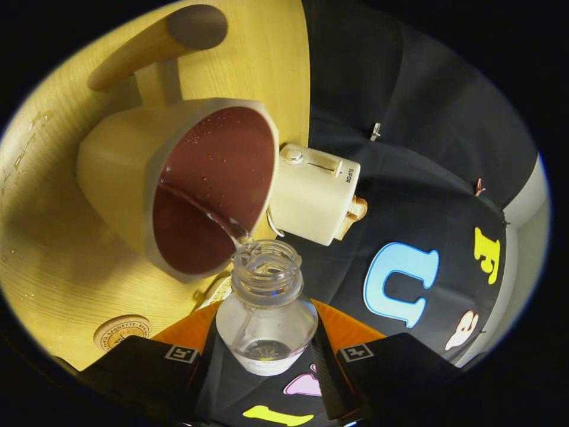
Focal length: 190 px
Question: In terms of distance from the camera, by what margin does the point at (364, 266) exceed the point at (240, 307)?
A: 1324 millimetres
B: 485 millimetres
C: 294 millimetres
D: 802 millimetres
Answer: B

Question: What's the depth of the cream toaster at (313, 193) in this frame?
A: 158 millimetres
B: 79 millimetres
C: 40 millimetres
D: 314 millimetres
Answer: D

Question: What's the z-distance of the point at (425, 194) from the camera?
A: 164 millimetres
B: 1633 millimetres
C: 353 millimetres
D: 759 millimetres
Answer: D

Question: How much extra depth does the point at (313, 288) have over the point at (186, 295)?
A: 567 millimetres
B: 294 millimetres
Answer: B

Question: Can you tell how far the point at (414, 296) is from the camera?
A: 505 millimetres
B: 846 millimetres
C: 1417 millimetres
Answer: A

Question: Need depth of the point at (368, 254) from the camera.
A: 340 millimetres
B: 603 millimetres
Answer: B

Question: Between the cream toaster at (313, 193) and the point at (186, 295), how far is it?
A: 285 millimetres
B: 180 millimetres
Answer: A

